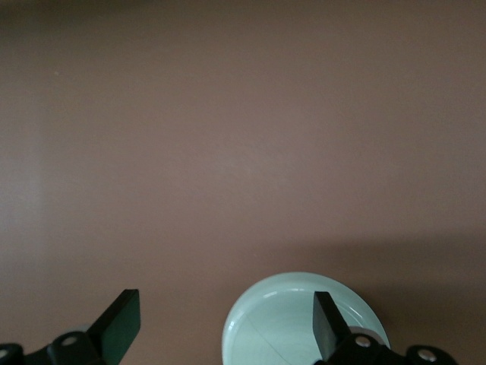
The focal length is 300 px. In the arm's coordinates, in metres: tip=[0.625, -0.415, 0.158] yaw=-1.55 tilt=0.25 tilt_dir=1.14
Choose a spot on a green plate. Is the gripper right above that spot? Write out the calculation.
Green plate: at (281, 322)
Where the gripper would land: (269, 244)
Offset right in the image ≈ 0.014 m
Offset up in the image ≈ -0.075 m
Image right, in the arm's axes = (cos(yaw), sin(yaw)) = (cos(-1.55), sin(-1.55)) = (0.021, -1.000)
Image up, in the arm's axes = (-sin(yaw), cos(yaw)) = (1.000, 0.021)
Move = offset right * image right + offset up * image up = 0.014 * (0.021, -1.000) + (-0.075) * (1.000, 0.021) = (-0.075, -0.016) m
Target = tip + move = (0.625, -0.415) + (-0.075, -0.016) = (0.550, -0.431) m
Distance to move = sqrt((-0.075)^2 + (-0.016)^2) = 0.077 m
Lined up (within 0.02 m)? 0.077 >= 0.02, so no
